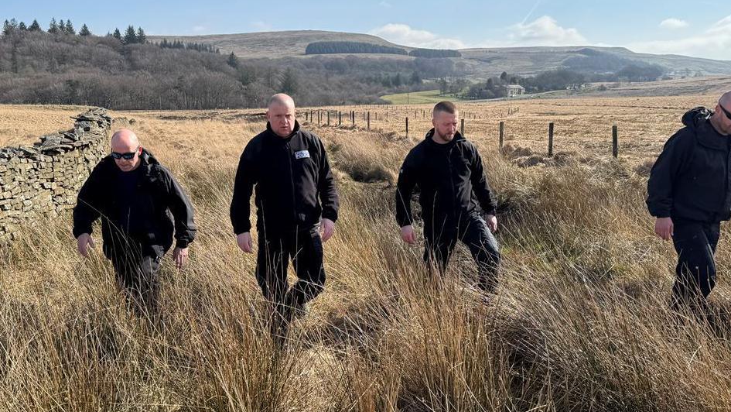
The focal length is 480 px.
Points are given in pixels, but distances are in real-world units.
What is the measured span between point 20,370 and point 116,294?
879mm

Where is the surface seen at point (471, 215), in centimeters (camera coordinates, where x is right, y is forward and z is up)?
(84, 375, -8)

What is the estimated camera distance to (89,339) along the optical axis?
8.88ft

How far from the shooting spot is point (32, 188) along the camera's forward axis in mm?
7148

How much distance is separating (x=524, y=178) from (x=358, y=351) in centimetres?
593

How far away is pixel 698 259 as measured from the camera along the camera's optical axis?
3.12m

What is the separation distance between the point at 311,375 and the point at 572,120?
3781cm

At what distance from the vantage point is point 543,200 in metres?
6.40

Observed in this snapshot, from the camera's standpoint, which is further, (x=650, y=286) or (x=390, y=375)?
(x=650, y=286)

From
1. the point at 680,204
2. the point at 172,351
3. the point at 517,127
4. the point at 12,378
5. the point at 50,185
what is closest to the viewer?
the point at 12,378

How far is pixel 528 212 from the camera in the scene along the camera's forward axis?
643 cm

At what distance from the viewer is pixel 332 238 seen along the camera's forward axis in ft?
16.2

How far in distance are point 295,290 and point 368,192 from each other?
5.36m

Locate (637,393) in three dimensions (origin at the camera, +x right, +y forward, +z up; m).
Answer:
(1.18, 2.04, -0.82)

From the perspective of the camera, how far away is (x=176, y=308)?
8.89 ft

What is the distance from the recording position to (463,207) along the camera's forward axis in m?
3.71

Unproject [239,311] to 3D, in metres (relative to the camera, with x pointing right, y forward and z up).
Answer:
(-0.64, 2.50, -0.54)

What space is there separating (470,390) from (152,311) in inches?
80.3

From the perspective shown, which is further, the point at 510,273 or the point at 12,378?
the point at 510,273

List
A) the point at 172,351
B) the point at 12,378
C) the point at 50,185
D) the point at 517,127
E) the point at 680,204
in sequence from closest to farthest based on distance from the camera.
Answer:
the point at 12,378 → the point at 172,351 → the point at 680,204 → the point at 50,185 → the point at 517,127

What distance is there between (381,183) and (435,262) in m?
6.85

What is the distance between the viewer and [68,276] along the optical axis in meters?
3.57
